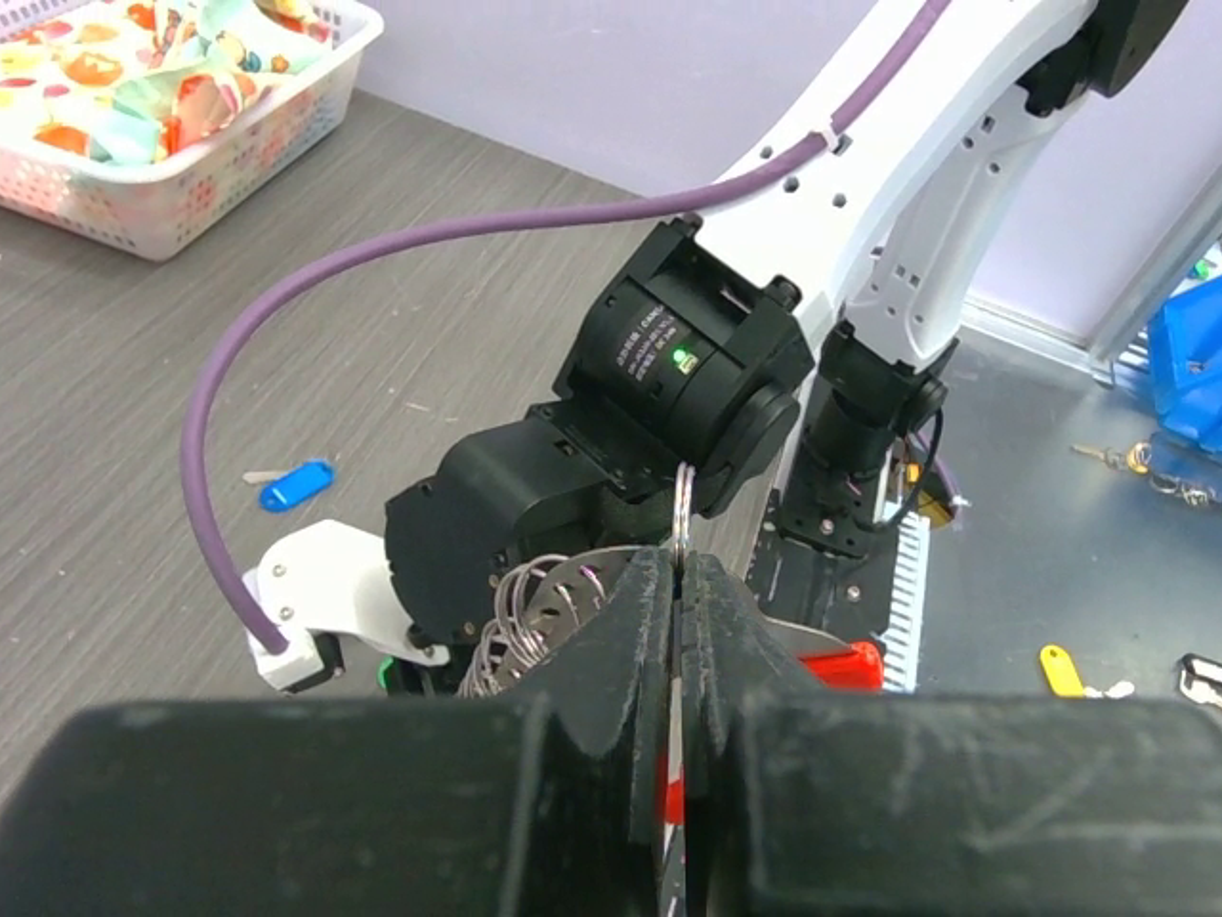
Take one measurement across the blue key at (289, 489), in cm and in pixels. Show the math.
Actual size ≈ 4.9 cm
Opposite edges: (260, 506), (332, 467)
Size in the image = √((332 − 260)² + (506 − 467)²) = 82 px
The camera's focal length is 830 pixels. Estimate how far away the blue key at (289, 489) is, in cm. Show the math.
Depth = focal length × actual size / size in the image = 830 × 4.9 / 82 = 49.6 cm
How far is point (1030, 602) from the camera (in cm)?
62.1
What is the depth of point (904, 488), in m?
0.67
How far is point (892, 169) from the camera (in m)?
0.29
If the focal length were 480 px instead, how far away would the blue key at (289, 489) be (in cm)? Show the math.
Depth = focal length × actual size / size in the image = 480 × 4.9 / 82 = 28.7 cm
